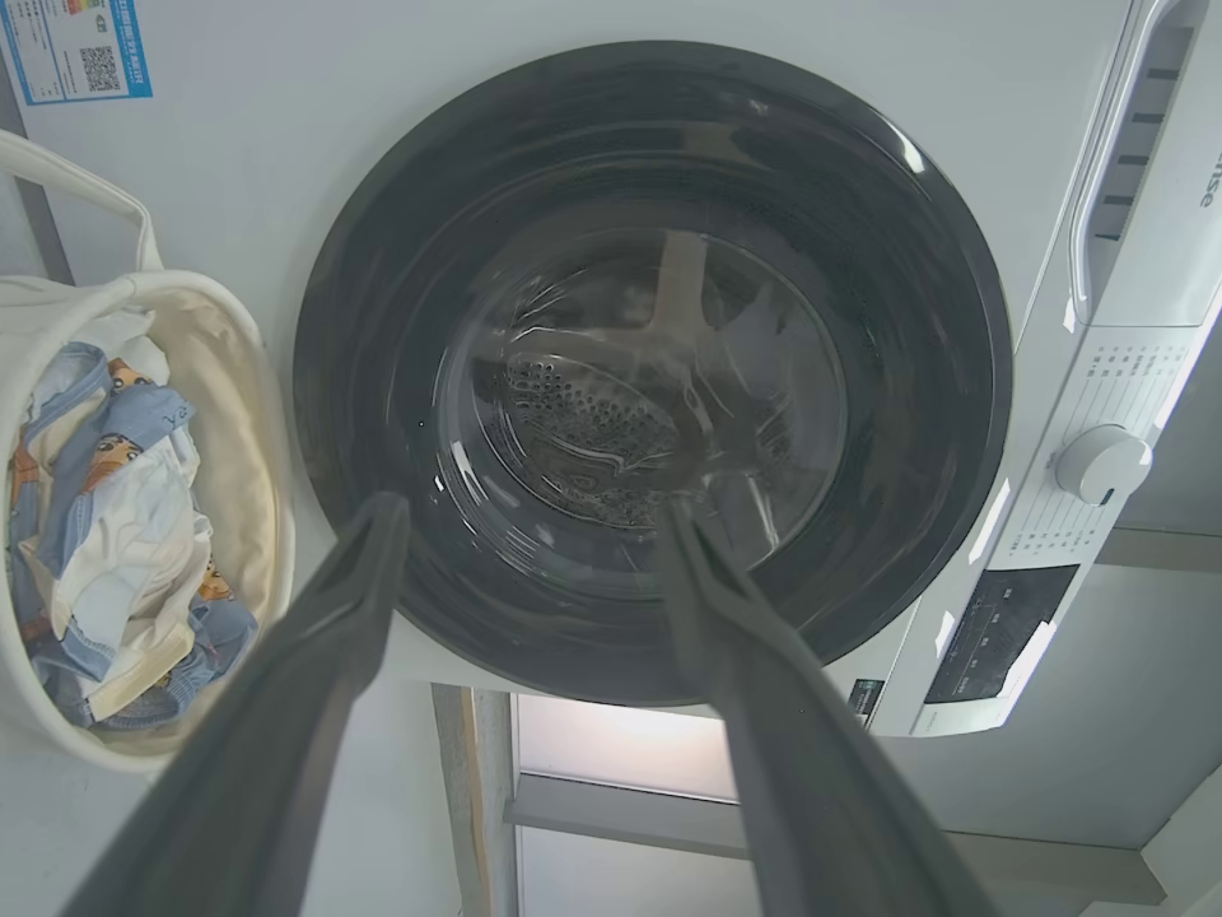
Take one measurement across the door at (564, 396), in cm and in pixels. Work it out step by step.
Actual span: about 47.5 cm
Endpoints: (308, 473), (994, 267)
Span in the image = sqrt((994 - 308)^2 + (473 - 267)^2) = 716 px
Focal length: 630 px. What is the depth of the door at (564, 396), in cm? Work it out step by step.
Distance from the camera = focal length * actual span / span in the image = 630 * 47.5 / 716 = 41.8 cm
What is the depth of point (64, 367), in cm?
35.9
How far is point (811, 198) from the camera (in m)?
0.362
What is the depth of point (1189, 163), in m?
0.330
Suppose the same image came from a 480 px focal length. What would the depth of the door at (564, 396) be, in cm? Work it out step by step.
Distance from the camera = focal length * actual span / span in the image = 480 * 47.5 / 716 = 31.8 cm
